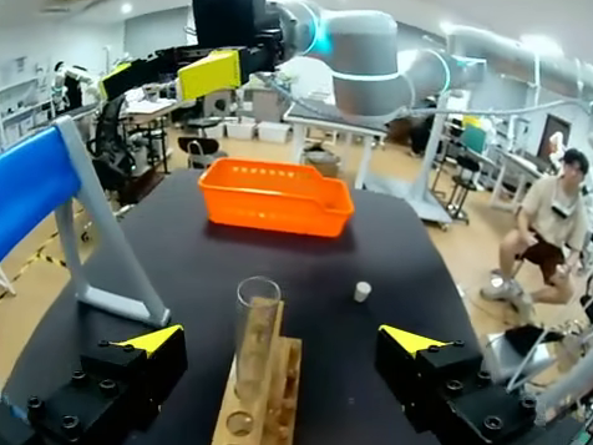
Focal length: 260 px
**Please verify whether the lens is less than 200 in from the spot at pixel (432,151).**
Yes

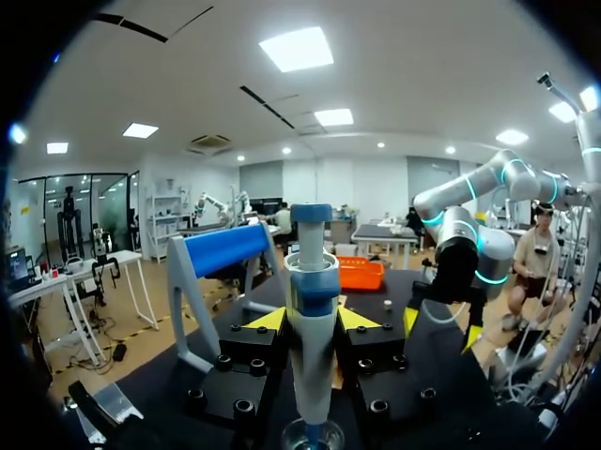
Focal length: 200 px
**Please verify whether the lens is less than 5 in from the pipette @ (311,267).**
Yes

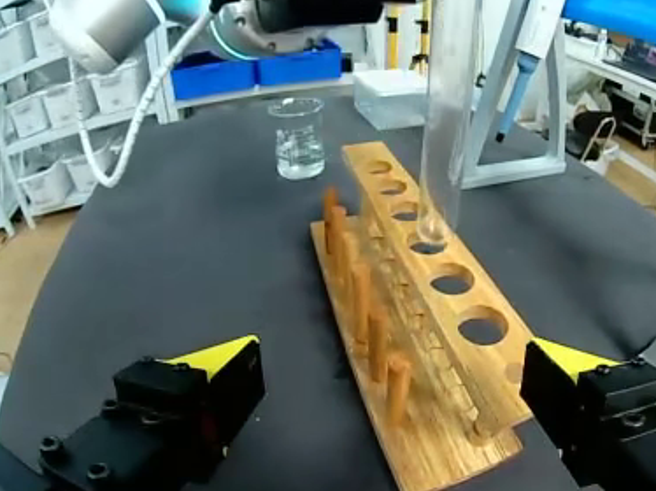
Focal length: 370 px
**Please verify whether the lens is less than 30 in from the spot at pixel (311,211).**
Yes

